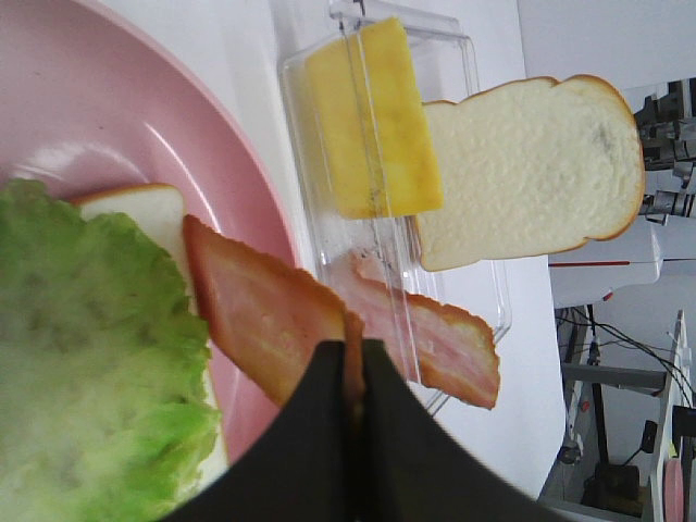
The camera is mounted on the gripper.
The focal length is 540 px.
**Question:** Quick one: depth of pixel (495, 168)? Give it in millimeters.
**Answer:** 319 mm, roughly.

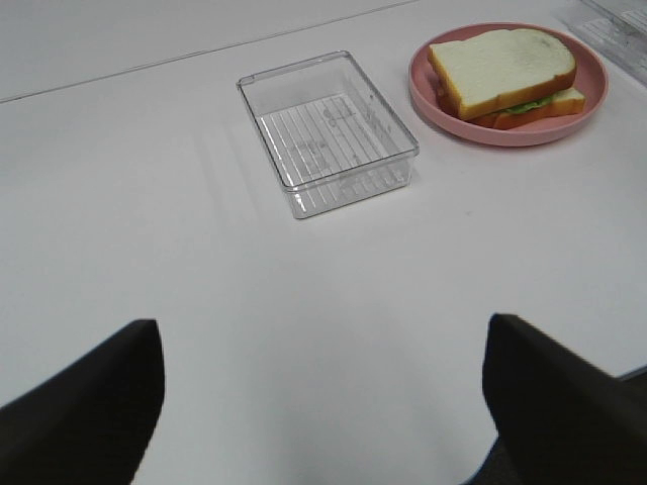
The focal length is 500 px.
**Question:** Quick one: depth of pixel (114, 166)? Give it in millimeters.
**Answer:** 547 mm, roughly.

